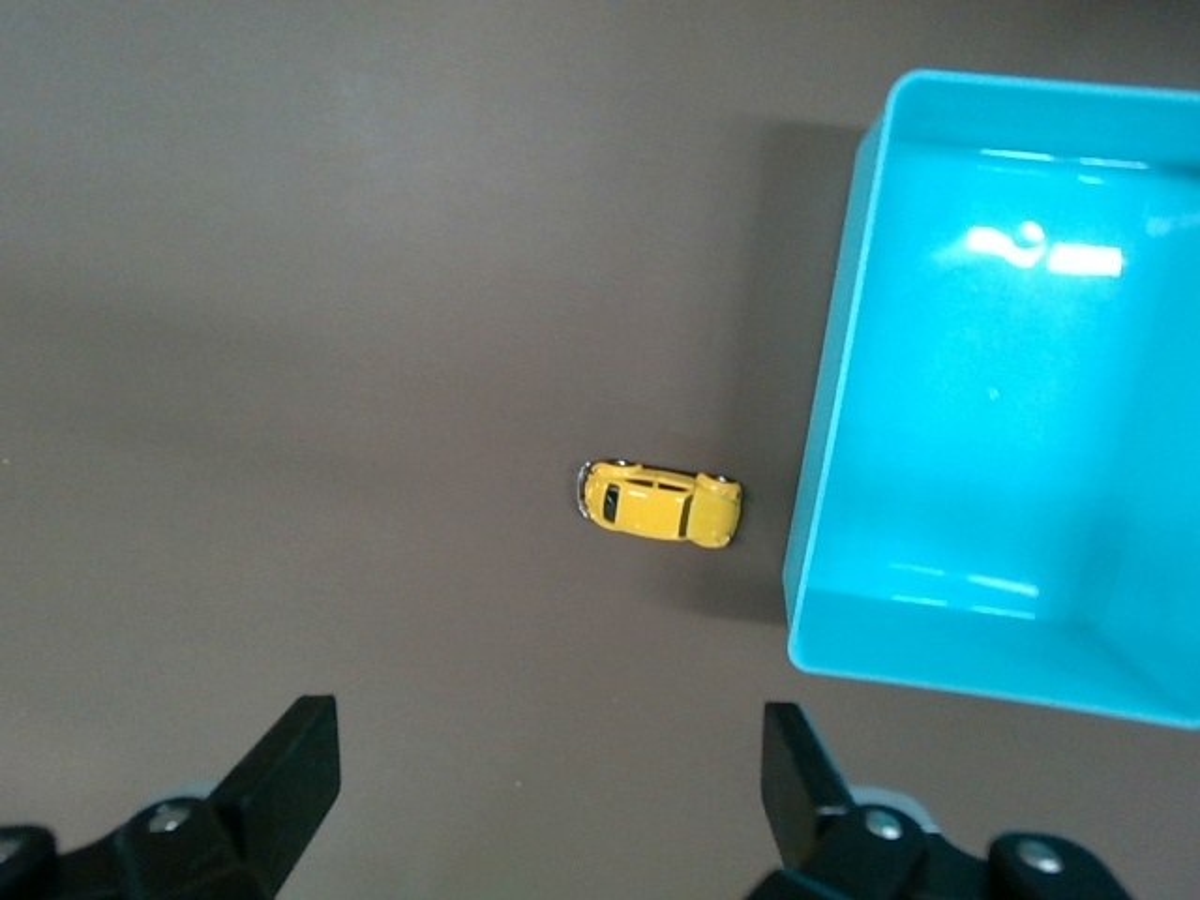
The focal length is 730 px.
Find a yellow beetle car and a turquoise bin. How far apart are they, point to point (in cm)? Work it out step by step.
Yellow beetle car: at (664, 505), depth ≈ 47.6 cm
Turquoise bin: at (994, 542), depth ≈ 49.0 cm
Gap in the image plane ≈ 22.7 cm
Depth gap = 49.0 − 47.6 = 1.4 cm
Straight-line distance = √(gap in the image plane² + depth gap²) = √(22.7² + 1.4²) = 22.7 cm
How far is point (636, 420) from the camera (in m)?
0.50
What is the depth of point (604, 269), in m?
0.47
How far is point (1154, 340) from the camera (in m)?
0.45
